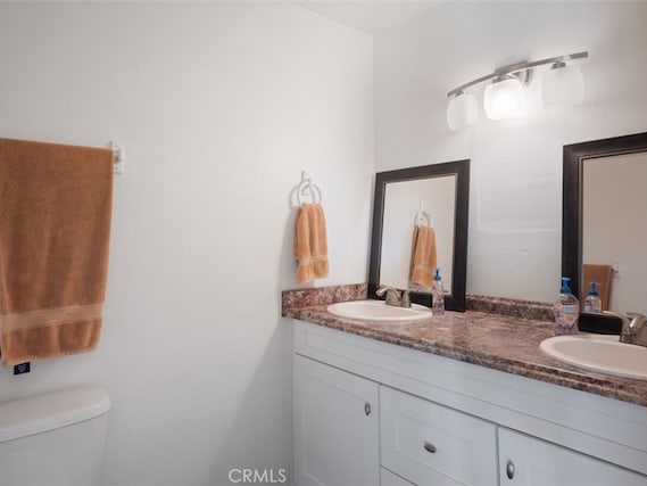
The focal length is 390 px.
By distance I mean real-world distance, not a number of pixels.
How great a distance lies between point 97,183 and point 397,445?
1.40 meters

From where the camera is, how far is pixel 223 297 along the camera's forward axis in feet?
5.61

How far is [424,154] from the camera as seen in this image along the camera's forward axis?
205cm

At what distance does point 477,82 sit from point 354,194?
799mm

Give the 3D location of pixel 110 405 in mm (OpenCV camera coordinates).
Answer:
(-736, 562, 1331)

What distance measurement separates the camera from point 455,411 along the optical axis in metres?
1.23

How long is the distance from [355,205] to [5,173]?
1.54 metres

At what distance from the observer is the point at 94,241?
1.34 metres

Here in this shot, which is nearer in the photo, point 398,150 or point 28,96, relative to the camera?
point 28,96

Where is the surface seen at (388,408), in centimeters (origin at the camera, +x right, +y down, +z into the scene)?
(23, 60, 143)

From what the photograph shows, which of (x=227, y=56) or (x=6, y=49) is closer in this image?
(x=6, y=49)

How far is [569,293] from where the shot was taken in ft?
4.66

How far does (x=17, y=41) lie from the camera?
126 cm

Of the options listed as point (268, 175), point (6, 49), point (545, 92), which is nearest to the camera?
point (6, 49)

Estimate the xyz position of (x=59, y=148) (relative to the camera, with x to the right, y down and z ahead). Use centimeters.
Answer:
(-88, -31, 127)

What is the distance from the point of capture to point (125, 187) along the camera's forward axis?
1463 millimetres

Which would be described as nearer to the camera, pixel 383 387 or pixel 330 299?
pixel 383 387

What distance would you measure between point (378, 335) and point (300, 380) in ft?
1.96

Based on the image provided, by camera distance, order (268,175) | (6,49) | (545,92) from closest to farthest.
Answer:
(6,49)
(545,92)
(268,175)

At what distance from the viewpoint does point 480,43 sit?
1.83 metres

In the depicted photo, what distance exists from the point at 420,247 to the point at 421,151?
50 cm

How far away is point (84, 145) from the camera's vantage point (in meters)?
1.38

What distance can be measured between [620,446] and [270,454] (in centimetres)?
142
